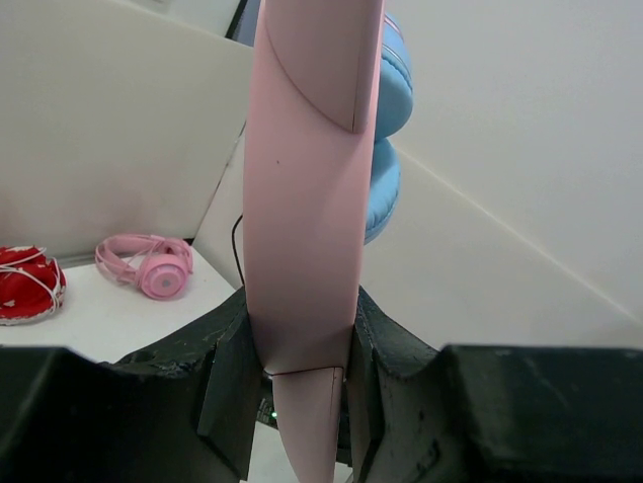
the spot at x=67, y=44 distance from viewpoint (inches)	23.4
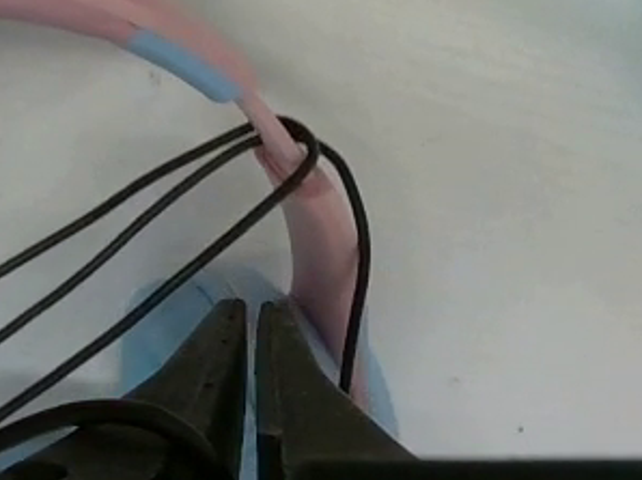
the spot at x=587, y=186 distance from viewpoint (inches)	11.1
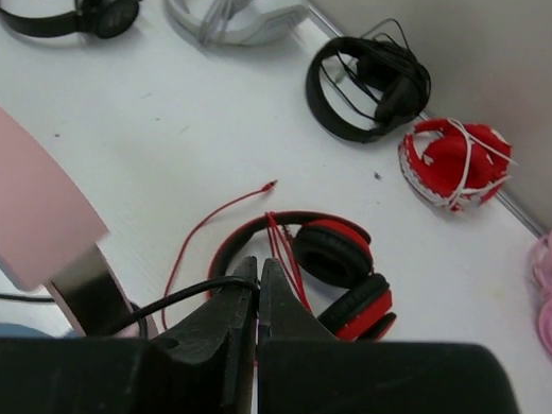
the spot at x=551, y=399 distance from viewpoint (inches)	19.5
